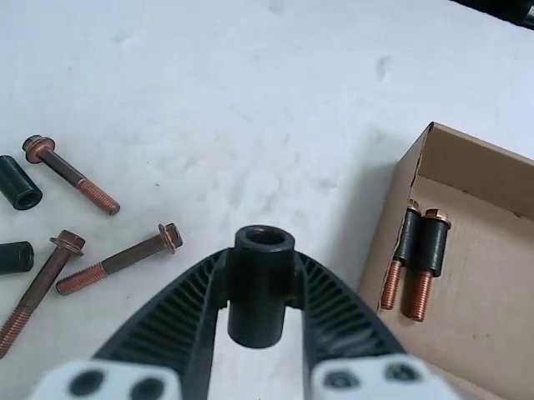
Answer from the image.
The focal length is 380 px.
Depth reading at the black sleeve? Give it in centimeters.
About 12.0 cm.
How wide is the black sleeve from the gripper's point of view? Give it in centimeters.
About 2.1 cm.
Measure the black sleeve for me, longest side. Give it in centimeters.
About 4.2 cm.
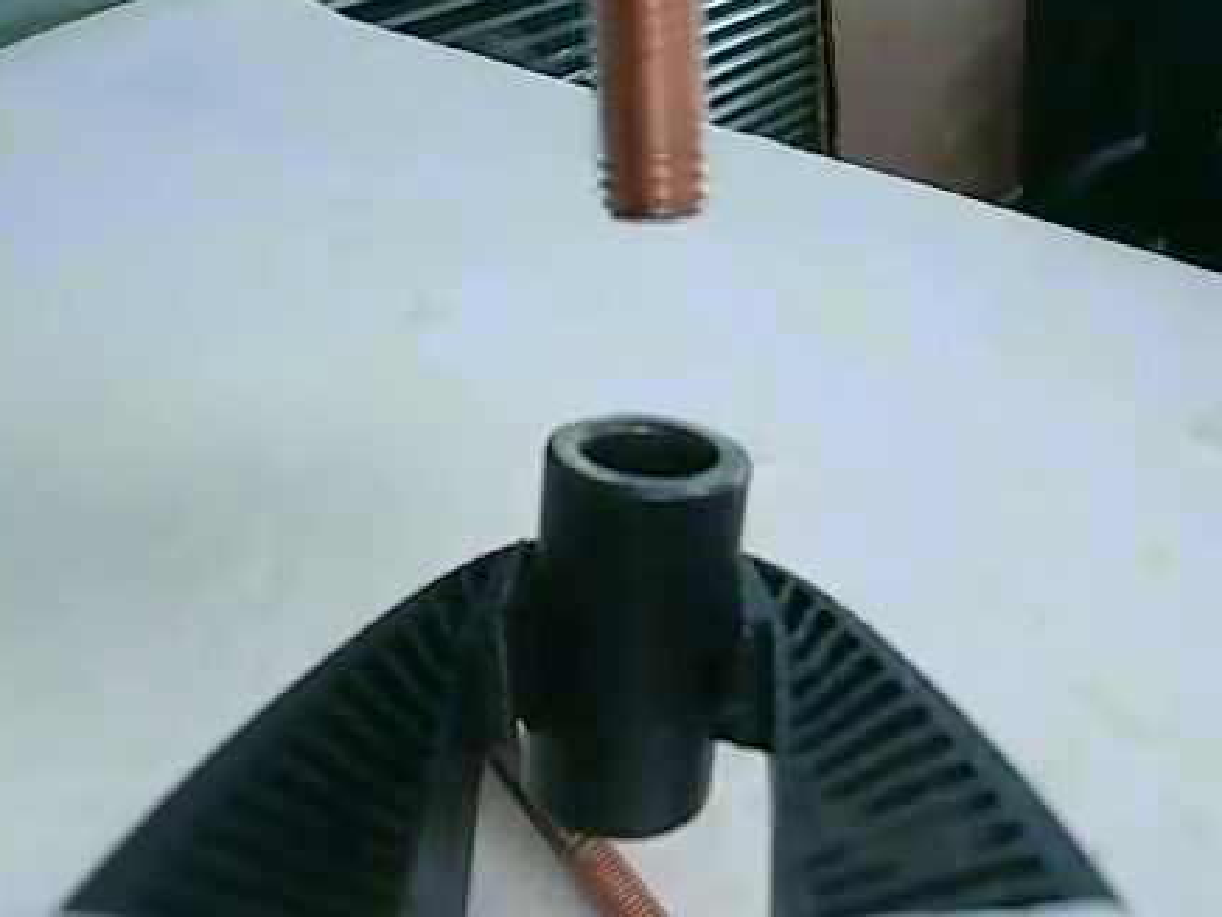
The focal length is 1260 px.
Depth reading at the sleeve? Give it in centimeters.
About 11.7 cm.
How wide is the sleeve from the gripper's point of view? Give it in centimeters.
About 2.2 cm.
Measure the sleeve for me, longest side. Give it in centimeters.
About 4.2 cm.
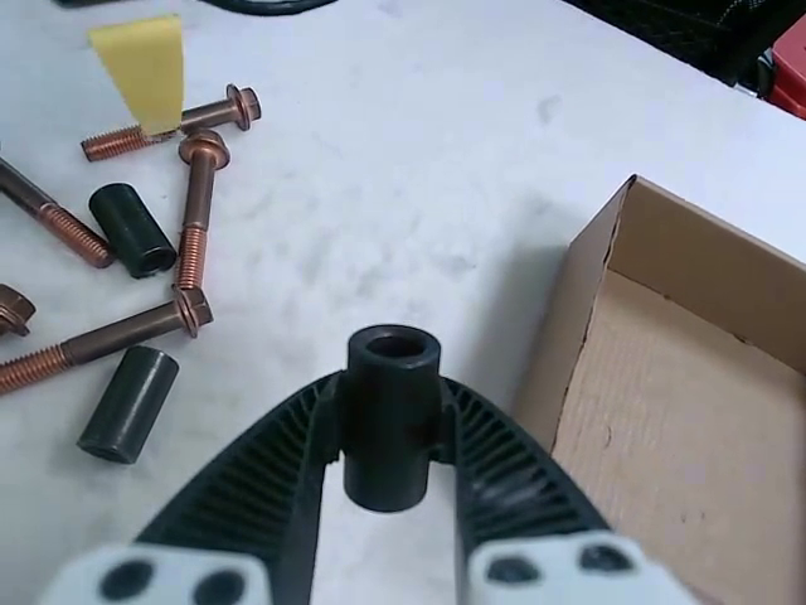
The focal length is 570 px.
Depth reading at the black sleeve? Give it in centimeters.
About 11.6 cm.
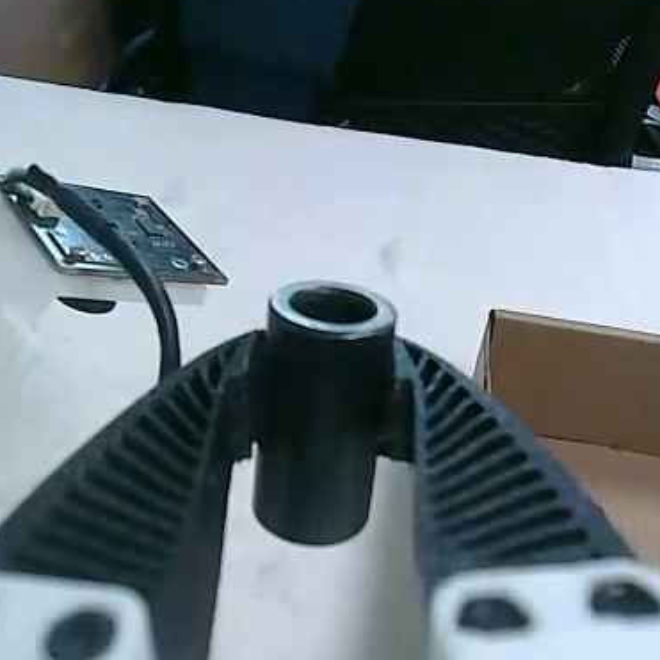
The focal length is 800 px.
Depth reading at the upright black cylindrical sleeve? Give it in centimeters.
About 12.6 cm.
